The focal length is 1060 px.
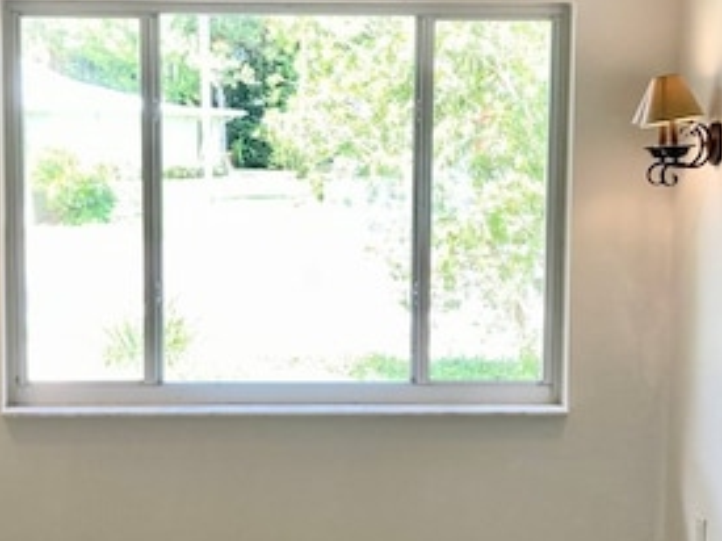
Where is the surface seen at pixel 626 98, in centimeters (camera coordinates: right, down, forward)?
(85, -55, 345)

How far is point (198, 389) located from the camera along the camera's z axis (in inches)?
139

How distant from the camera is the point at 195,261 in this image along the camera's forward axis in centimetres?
353

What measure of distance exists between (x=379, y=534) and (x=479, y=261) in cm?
97

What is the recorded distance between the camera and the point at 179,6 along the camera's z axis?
3.43 meters

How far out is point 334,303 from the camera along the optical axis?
357 cm

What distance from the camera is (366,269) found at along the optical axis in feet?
11.7

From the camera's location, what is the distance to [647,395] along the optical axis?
3.54m

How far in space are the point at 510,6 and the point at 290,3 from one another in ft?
2.33

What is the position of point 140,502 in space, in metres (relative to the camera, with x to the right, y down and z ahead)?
(-0.73, 0.77, 3.49)

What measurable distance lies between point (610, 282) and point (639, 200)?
279mm

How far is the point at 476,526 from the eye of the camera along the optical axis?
3557 millimetres

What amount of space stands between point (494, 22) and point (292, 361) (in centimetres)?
130

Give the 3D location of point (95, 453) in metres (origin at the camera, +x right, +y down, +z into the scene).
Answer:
(-0.88, 0.60, 3.47)

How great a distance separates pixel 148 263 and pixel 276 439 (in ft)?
2.36

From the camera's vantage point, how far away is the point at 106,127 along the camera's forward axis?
3.48 m

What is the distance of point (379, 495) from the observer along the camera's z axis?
3535mm

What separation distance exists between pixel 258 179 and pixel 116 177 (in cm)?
47
